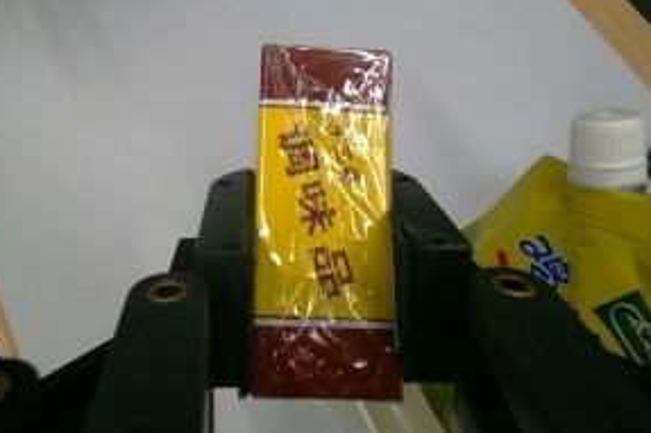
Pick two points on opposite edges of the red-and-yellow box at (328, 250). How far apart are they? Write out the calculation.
Real size ≈ 6.4 cm
Edges: (326, 398), (333, 51)
Apparent size = √((333 − 326)² + (398 − 51)²) = 347 px
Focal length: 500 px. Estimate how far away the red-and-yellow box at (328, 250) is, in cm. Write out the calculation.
Depth = focal length × real size ÷ apparent size = 500 × 6.4 ÷ 347 = 9.2 cm
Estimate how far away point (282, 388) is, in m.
0.082
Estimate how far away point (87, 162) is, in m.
0.346
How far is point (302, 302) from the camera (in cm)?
8.6
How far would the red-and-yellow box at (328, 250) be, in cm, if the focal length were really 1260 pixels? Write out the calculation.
Depth = focal length × real size ÷ apparent size = 1260 × 6.4 ÷ 347 = 23.2 cm
